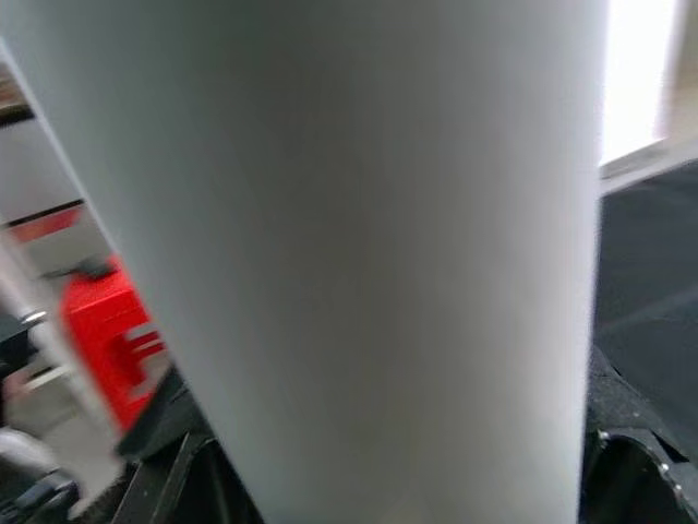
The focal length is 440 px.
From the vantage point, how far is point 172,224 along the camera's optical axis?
0.046m

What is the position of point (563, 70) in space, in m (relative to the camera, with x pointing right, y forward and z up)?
(0.021, 0.042, 0.018)

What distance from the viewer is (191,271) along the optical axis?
0.048m

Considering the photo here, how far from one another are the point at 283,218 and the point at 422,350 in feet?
0.068

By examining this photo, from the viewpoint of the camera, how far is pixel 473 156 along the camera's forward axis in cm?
4.2

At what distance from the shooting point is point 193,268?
0.156 ft

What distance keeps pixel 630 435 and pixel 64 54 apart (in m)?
0.082

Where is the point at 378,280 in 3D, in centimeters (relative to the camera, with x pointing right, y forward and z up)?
(0.3, 4.4, -0.2)

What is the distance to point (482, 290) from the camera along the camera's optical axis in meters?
0.046

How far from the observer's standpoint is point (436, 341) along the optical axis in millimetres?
47

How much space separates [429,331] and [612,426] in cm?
3.6

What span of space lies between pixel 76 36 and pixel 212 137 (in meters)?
0.015

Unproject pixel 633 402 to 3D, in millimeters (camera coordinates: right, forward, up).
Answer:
(43, 66, -22)

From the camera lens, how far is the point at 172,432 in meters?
0.065

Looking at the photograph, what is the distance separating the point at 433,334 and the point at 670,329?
1.107 feet

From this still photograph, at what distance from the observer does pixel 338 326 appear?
4.7cm

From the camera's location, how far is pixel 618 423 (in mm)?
62

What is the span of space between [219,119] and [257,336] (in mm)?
23
